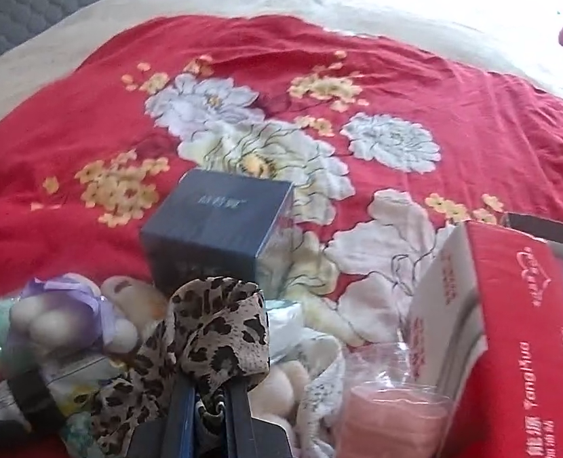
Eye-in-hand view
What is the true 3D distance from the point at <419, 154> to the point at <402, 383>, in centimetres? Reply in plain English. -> The point at <419, 154> and the point at <402, 383> are 28.2 cm apart.
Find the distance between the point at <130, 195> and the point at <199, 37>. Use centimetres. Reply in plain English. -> The direct distance between the point at <130, 195> and the point at <199, 37> works out to 36.2 cm.
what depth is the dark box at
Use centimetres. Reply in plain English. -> The camera sees the dark box at a depth of 23.6 cm.
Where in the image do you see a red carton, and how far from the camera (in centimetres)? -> <513, 357>, 15.7 cm
